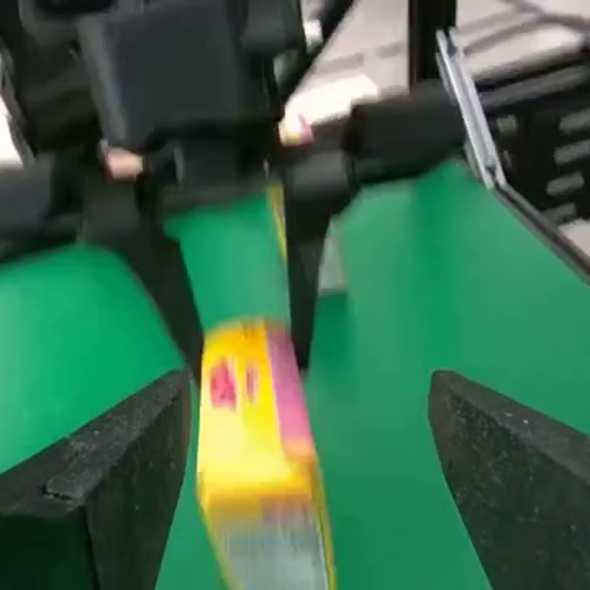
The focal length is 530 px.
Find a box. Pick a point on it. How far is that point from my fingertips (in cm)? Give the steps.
Where the fingertips would meet: at (312, 393), depth ≈ 11.0 cm
Box: at (258, 430), depth ≈ 18.0 cm
Ahead = object depth - fingertip depth = 18.0 - 11.0 = 7.0 cm
Right of the fingertips ≈ -1.2 cm
Down from the fingertips ≈ 2.5 cm
Straight-line distance = √(ahead² + right² + down²) = √(7.0² + (-1.2)² + 2.5²) = 7.5 cm
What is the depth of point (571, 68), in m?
0.604
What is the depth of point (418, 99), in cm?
19.2
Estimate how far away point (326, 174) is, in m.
0.199
